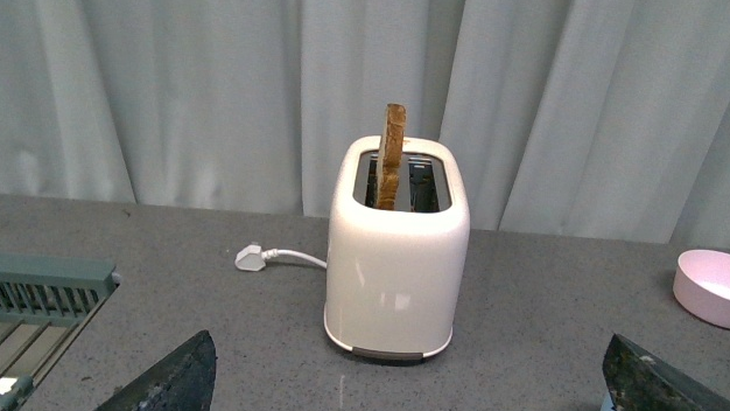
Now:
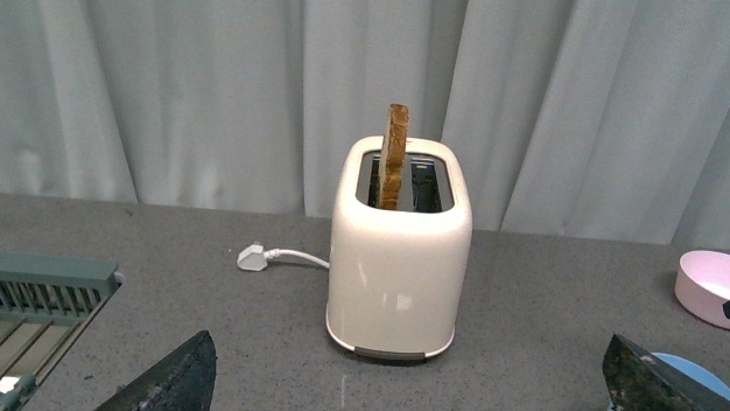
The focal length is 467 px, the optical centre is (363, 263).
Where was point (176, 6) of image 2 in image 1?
[173, 6]
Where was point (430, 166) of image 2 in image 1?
[428, 165]
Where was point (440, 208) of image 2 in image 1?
[437, 208]
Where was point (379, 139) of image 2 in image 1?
[377, 139]
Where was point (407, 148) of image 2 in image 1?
[404, 148]
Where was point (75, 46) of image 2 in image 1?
[72, 46]
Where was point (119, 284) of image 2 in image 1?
[117, 284]
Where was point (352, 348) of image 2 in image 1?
[350, 348]
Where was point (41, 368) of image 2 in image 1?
[39, 369]
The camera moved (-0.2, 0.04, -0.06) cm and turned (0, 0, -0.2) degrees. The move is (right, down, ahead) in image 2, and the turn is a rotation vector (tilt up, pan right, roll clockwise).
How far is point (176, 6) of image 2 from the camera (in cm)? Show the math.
In image 1: (173, 6)
Lens distortion: small
With the camera's turn undone = (173, 6) rotated by (0, 0, 0.2) degrees = (174, 5)
Shift in x = 174 − 176 = -2 px, too small to triangulate
Depth by eye ≈ 58.9 cm
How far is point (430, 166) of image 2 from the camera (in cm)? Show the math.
In image 1: (428, 165)
Lens distortion: small
With the camera's turn undone = (428, 165) rotated by (0, 0, 0.2) degrees = (428, 165)
Shift in x = 428 − 430 = -2 px, too small to triangulate
Depth by eye ≈ 51.3 cm
